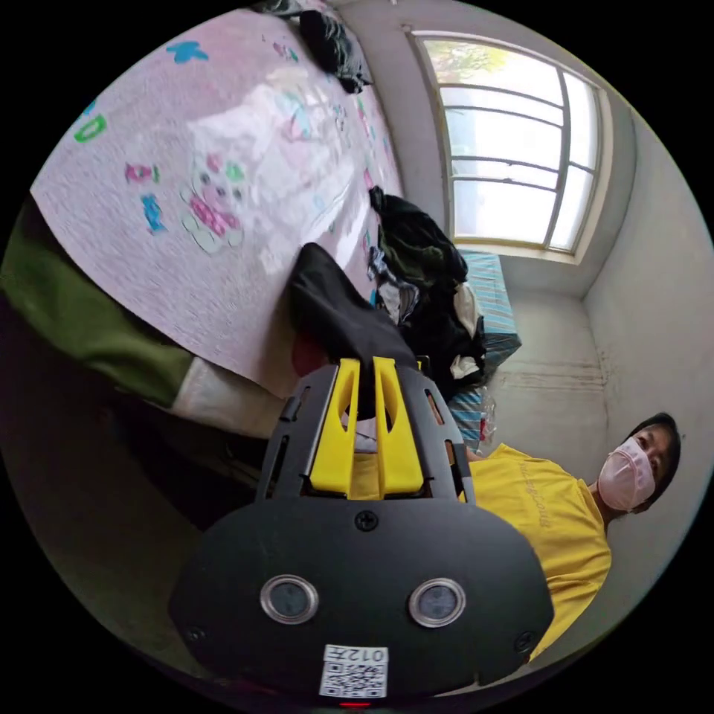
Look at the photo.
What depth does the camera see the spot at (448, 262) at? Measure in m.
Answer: 1.25
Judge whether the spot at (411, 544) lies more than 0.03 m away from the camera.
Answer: yes
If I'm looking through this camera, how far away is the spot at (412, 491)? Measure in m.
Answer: 0.06
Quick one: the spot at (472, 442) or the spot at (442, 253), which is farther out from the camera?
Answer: spot at (472, 442)
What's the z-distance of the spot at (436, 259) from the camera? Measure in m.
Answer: 1.22
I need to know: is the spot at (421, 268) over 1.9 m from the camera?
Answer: no
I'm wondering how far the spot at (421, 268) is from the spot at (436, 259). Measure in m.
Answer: 0.12
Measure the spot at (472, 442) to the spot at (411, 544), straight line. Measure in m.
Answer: 2.17
